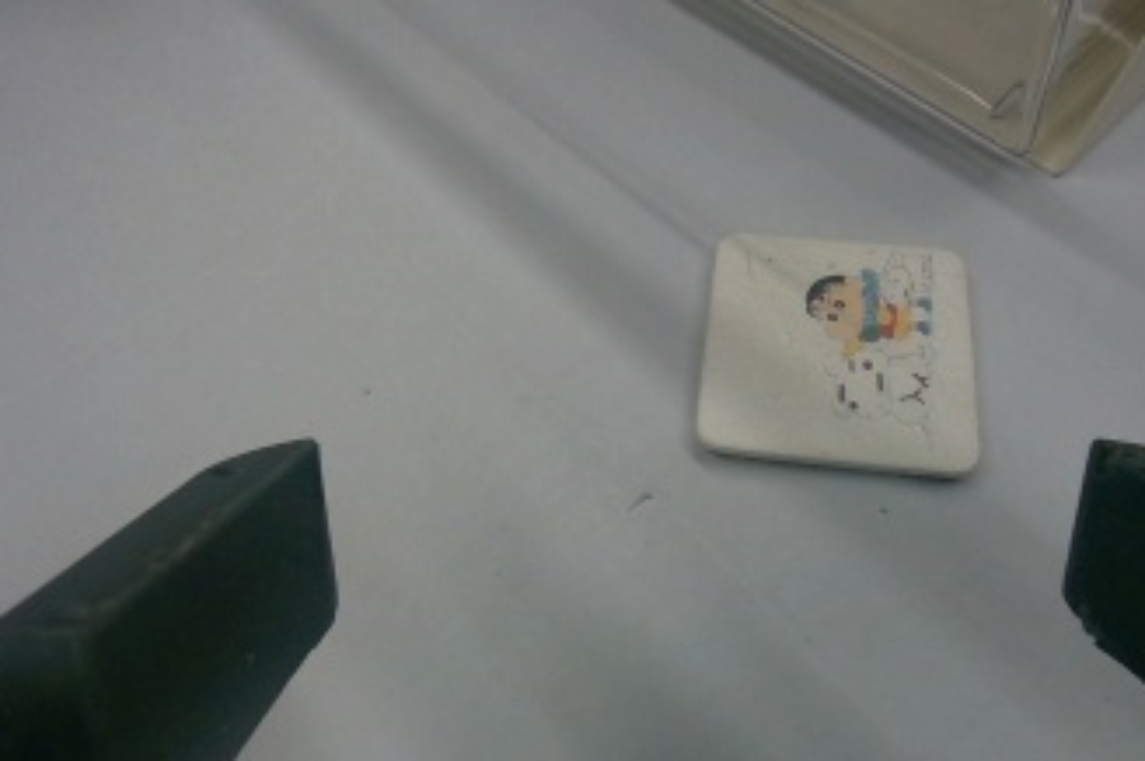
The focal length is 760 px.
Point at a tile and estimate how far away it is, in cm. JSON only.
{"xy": [843, 361], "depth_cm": 16.5}
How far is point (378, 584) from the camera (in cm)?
15.2
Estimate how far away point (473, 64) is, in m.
0.22
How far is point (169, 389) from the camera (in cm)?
17.6
